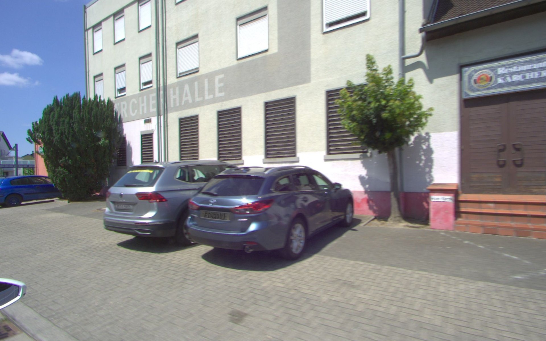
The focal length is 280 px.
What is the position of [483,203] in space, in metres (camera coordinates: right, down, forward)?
(4.56, 0.59, 6.05)

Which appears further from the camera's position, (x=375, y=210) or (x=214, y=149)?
(x=214, y=149)

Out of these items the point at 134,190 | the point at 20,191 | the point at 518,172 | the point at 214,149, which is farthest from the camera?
the point at 20,191

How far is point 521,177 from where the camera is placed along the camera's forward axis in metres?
6.51

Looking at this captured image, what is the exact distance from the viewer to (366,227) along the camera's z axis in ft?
22.6

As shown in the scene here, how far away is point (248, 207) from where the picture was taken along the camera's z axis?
3.97 metres

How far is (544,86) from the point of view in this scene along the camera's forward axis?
20.4 feet

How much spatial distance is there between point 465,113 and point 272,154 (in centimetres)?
600

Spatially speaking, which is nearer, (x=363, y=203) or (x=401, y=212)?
(x=401, y=212)

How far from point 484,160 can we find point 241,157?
25.7 feet

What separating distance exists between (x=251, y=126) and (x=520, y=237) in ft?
27.2

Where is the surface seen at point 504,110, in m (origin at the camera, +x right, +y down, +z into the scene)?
(5.52, -1.51, 6.67)

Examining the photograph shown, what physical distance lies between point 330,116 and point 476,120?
12.7ft

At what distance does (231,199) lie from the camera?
4036 mm

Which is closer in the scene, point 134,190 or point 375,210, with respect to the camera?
point 134,190

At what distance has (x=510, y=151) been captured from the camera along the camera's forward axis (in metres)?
6.65

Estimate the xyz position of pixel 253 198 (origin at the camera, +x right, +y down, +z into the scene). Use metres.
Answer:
(-0.28, 0.31, 3.95)

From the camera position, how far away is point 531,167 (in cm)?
645

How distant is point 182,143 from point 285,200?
9914 mm

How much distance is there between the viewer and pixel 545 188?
632 cm

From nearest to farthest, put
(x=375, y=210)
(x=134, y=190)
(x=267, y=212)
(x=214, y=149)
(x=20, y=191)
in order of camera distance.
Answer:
1. (x=267, y=212)
2. (x=134, y=190)
3. (x=375, y=210)
4. (x=214, y=149)
5. (x=20, y=191)

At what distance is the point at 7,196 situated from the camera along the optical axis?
43.6ft

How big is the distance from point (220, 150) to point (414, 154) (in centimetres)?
728
